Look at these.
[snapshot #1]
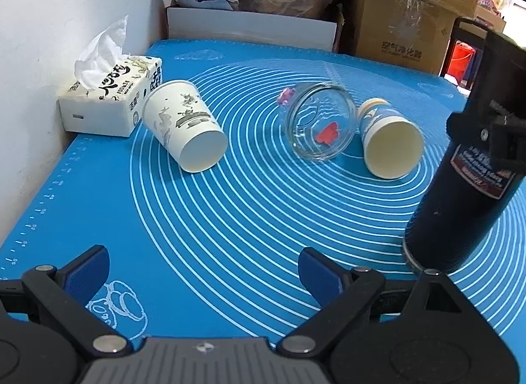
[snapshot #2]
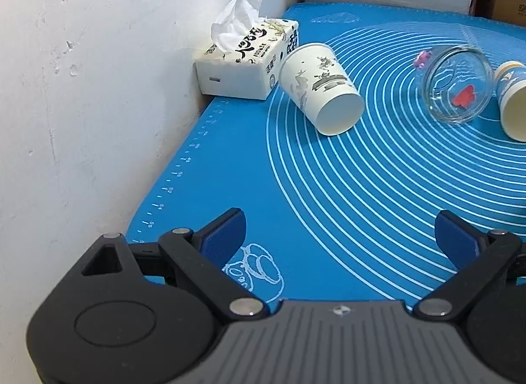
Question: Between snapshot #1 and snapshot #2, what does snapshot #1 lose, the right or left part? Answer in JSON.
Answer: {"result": "left"}

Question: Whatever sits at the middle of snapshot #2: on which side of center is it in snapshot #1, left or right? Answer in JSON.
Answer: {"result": "left"}

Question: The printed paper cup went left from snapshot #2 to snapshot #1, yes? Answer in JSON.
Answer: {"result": "yes"}

